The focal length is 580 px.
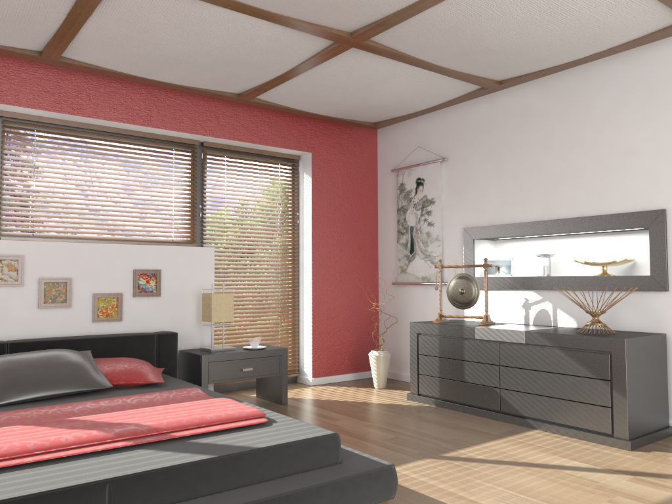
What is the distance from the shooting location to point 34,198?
4089 millimetres

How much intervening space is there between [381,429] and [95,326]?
81.5 inches

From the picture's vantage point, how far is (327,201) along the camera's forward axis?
5.39 meters

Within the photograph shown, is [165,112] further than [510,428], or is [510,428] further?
[165,112]

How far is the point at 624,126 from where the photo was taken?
3.83 metres

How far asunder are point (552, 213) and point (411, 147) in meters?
1.63

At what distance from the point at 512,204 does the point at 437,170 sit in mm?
852

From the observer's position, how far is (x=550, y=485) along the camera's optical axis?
264cm

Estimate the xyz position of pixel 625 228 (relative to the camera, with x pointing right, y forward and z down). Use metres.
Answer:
(1.91, 3.84, -0.15)

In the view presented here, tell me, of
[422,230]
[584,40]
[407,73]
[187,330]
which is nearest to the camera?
[584,40]

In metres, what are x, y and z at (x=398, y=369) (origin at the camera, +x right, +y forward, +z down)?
(0.58, 5.48, 1.10)

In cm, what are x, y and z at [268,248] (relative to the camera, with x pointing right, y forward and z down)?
(-60, 520, -3)

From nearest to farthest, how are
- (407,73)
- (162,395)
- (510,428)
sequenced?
(162,395) → (510,428) → (407,73)

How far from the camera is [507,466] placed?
291cm

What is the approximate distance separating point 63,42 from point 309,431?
107 inches

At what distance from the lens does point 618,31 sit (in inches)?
131

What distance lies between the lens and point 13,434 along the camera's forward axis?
2188 mm

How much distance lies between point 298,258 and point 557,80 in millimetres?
2643

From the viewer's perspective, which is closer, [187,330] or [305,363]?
[187,330]

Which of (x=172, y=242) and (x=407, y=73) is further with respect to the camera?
(x=172, y=242)

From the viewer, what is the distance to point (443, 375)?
14.1ft

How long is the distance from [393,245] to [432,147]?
1.00 metres

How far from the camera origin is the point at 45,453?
6.70 feet
